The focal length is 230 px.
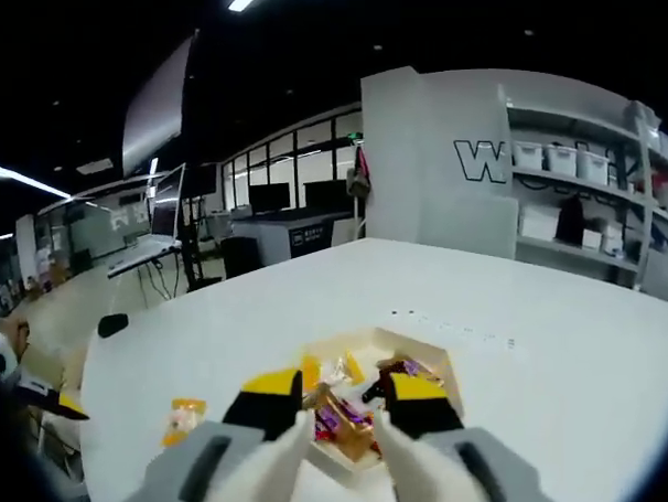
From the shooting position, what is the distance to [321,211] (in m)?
2.85

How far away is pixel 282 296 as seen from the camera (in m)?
0.53

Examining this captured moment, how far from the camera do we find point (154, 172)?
472.0 cm

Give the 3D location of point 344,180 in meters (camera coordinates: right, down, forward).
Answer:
(0.149, -1.039, 3.295)

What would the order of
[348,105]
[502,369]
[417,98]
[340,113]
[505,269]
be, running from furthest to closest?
[340,113]
[348,105]
[417,98]
[505,269]
[502,369]

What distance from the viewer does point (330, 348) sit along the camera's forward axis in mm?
291

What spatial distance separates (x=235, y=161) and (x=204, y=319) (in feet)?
19.93

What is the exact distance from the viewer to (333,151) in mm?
3606

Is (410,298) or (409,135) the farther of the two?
(409,135)

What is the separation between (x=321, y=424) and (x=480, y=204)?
98.0cm

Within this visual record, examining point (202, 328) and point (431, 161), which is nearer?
point (202, 328)

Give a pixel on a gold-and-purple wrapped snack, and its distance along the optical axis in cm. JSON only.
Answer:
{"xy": [346, 420], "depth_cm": 16.9}

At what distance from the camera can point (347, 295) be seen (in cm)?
51.5

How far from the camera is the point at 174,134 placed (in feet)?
1.42

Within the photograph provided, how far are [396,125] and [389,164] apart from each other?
1.573 feet

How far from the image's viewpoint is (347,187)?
258.5 centimetres

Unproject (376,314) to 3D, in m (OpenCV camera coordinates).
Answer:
(0.080, 0.121, 0.422)

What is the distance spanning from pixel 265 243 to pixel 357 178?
122.0 cm
